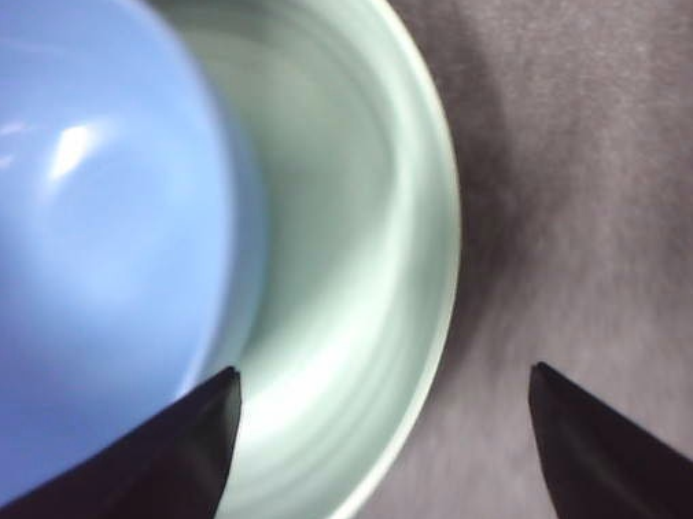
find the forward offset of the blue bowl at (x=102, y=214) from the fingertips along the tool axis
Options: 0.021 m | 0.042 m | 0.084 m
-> 0.084 m
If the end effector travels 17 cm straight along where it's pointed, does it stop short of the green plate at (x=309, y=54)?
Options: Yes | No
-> No
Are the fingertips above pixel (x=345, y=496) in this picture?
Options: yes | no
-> yes
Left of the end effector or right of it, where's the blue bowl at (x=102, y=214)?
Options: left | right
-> left
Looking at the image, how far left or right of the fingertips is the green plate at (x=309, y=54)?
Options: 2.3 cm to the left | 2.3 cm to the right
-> 2.3 cm to the left
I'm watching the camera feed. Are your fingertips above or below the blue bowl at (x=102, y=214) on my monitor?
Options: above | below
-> below
